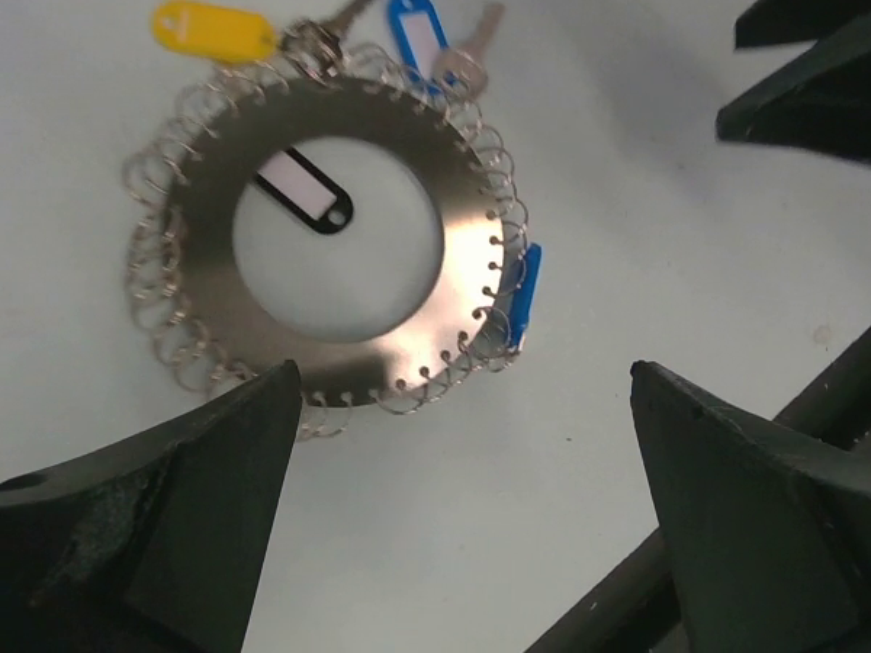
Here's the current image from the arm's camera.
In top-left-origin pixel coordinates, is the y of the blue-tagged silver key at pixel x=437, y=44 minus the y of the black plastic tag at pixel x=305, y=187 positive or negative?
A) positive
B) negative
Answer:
B
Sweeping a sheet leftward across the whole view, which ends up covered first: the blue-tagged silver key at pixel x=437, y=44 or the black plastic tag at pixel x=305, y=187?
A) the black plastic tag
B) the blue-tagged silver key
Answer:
B
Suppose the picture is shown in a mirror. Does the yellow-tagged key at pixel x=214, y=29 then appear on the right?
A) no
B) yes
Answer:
B
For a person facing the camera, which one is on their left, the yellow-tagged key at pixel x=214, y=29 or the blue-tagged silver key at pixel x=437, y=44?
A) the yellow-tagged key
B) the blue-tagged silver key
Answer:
B
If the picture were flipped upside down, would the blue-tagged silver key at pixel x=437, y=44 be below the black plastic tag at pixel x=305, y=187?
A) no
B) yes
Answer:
B
